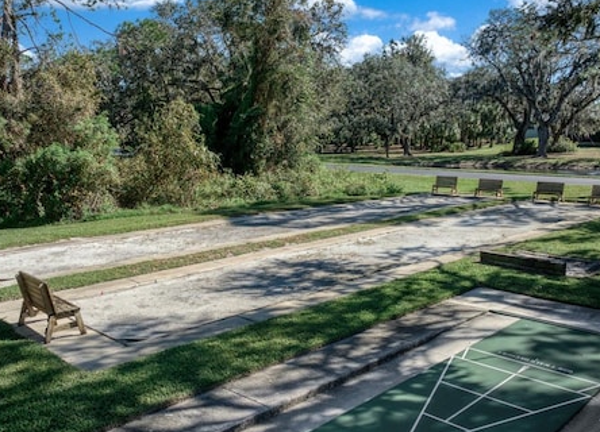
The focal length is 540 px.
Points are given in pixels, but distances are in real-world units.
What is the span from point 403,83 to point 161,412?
1927 inches

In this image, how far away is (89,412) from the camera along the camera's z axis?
488cm

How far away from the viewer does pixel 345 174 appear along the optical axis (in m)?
25.4

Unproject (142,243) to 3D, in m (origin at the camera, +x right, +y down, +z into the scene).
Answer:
(-3.83, 0.67, 12.85)

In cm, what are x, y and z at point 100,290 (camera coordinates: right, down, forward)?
(-333, 125, 885)

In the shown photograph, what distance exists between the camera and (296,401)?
17.7ft

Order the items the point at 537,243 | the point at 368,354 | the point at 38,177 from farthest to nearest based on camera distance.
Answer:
the point at 38,177 → the point at 537,243 → the point at 368,354

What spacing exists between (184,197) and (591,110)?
4669cm

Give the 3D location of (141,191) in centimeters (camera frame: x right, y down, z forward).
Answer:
(-553, -88, 1832)

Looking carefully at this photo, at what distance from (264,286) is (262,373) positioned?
3.45m

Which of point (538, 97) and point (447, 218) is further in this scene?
point (538, 97)

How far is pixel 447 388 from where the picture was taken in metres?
5.73

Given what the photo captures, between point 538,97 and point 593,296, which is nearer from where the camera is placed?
point 593,296

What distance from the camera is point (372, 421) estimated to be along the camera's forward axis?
5054mm

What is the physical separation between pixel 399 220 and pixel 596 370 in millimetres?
9926

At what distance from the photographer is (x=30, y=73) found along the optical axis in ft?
59.8

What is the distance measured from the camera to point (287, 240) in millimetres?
13088

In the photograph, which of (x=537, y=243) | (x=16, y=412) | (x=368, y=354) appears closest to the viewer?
(x=16, y=412)

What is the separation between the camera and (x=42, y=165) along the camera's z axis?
15.4 metres

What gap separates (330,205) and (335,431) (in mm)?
14952

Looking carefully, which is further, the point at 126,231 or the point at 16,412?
the point at 126,231

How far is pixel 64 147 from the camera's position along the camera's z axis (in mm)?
16419

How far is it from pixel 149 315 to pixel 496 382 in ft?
15.2
